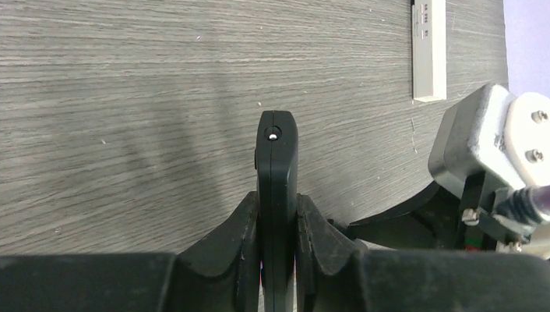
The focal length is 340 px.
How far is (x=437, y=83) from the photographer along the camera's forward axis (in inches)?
13.44

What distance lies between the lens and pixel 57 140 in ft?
0.477

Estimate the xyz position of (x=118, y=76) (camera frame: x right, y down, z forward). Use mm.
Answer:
(-75, -38, 162)

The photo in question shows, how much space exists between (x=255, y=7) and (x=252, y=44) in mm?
25

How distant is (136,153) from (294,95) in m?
0.116

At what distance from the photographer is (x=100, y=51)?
0.158 metres

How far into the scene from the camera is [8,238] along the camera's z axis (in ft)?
0.438

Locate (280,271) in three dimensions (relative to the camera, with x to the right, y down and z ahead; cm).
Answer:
(0.2, 4.1, 11.8)

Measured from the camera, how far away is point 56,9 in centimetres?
14.7

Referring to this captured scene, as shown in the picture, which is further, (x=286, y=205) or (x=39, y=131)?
(x=39, y=131)

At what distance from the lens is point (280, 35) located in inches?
9.15

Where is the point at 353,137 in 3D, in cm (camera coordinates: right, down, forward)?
(6.6, -1.5, 28.4)

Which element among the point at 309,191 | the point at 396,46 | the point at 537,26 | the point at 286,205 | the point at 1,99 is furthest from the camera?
the point at 537,26

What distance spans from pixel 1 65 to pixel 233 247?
0.123 m

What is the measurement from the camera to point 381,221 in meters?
0.236

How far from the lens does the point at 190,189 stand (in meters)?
0.185

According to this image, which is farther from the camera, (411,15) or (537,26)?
(537,26)

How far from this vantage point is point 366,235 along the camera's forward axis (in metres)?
0.258

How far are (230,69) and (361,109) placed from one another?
0.136 metres

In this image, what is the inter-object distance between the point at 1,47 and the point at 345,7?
9.31 inches

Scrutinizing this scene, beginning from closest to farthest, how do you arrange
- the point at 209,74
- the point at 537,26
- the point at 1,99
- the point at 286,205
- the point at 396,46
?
1. the point at 286,205
2. the point at 1,99
3. the point at 209,74
4. the point at 396,46
5. the point at 537,26

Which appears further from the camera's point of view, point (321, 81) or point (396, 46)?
point (396, 46)
